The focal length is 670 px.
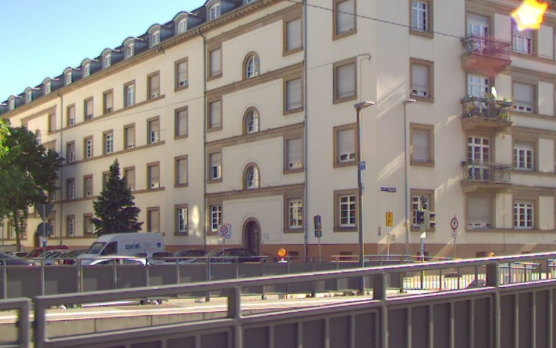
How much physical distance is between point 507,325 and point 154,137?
46.4 metres

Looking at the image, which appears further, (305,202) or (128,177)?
(128,177)

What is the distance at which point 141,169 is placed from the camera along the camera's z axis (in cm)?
4959

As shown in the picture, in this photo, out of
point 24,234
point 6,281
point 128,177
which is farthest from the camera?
point 24,234

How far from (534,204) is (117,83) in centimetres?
3185

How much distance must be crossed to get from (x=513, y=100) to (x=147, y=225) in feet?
85.5

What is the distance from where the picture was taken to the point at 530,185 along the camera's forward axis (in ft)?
127

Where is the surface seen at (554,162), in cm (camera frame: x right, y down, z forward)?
(1632, -60, 4059)

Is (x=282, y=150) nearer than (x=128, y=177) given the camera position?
Yes

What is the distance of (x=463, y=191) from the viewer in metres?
36.0

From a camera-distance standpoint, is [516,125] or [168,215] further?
[168,215]

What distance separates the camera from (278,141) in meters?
38.0

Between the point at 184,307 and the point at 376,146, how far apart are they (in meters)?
22.3

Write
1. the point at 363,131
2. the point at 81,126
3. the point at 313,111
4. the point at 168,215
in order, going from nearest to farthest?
the point at 363,131, the point at 313,111, the point at 168,215, the point at 81,126

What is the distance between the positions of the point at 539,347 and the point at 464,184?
33095mm

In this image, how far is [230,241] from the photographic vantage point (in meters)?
40.7

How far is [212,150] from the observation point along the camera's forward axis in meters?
43.0

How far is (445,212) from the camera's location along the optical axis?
35117 millimetres

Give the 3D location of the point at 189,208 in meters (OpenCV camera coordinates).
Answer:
(-5.89, 2.16, 44.16)

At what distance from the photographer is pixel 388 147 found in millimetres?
33356

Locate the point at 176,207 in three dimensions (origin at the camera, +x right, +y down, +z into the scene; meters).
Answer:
(-6.97, 2.22, 45.83)

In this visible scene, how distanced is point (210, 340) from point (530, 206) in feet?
109

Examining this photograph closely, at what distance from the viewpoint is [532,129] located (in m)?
39.2
